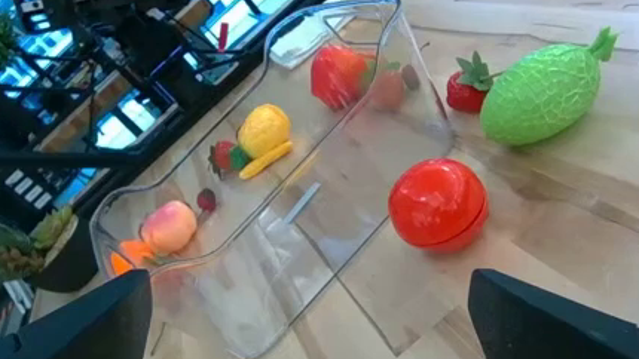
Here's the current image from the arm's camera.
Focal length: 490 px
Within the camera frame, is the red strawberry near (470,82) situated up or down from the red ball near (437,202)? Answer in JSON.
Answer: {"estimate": "up"}
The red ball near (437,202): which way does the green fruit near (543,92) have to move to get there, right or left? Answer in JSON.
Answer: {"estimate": "left"}
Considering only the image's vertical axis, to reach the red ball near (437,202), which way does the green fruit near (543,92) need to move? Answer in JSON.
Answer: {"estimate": "down"}
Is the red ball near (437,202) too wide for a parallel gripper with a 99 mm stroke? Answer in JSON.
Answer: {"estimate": false}
